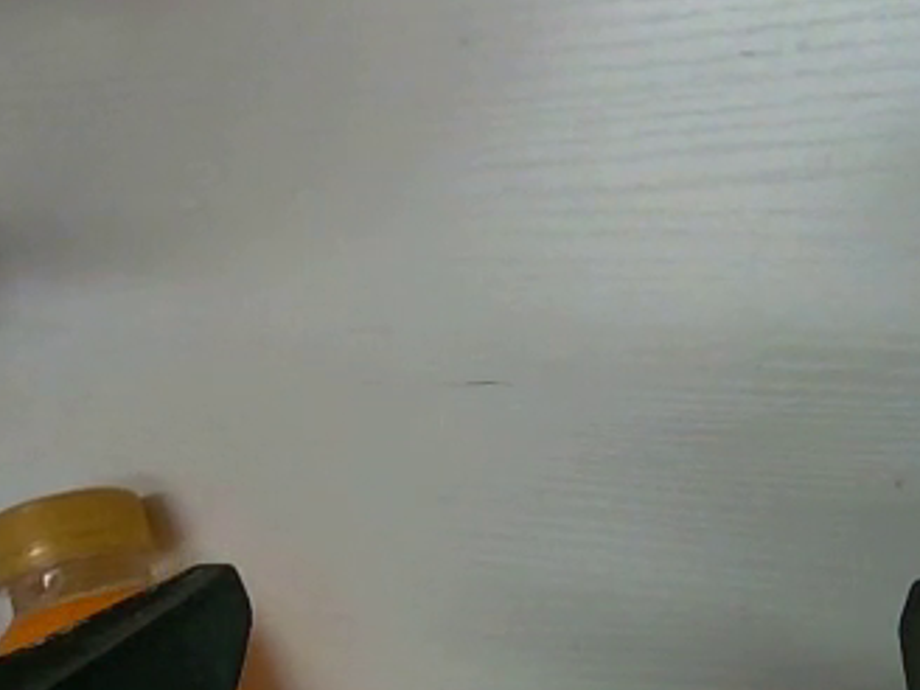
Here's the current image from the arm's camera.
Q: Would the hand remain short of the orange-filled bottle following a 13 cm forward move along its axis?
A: no
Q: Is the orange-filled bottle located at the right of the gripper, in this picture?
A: no
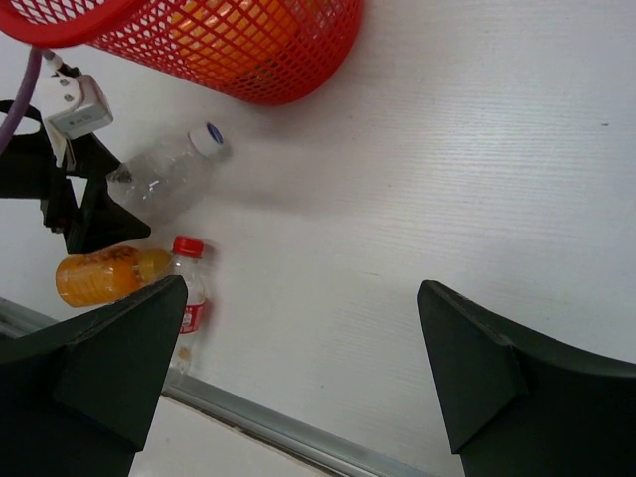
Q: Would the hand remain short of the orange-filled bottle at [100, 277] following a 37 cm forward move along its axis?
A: no
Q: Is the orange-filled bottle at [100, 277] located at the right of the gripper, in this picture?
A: no
